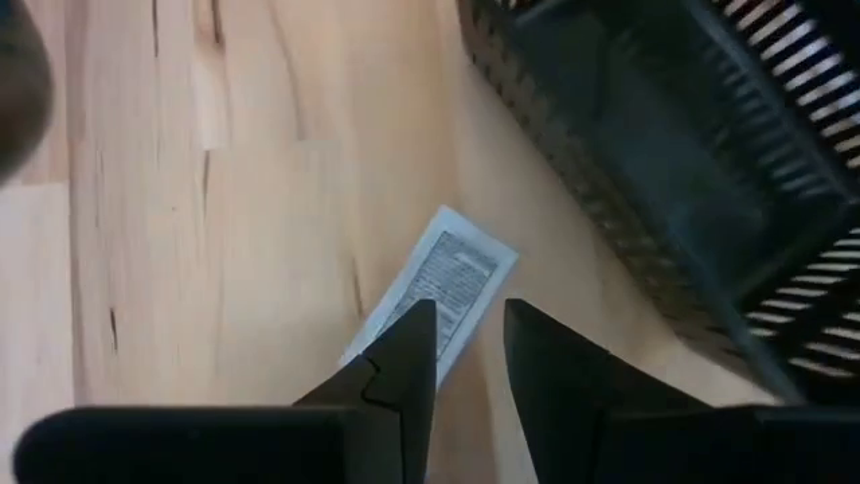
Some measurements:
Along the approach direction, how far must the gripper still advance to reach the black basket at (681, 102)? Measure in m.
0.070 metres
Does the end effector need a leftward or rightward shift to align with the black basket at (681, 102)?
right
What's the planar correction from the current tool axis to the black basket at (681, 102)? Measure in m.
right by 0.081 metres, then up by 0.051 metres
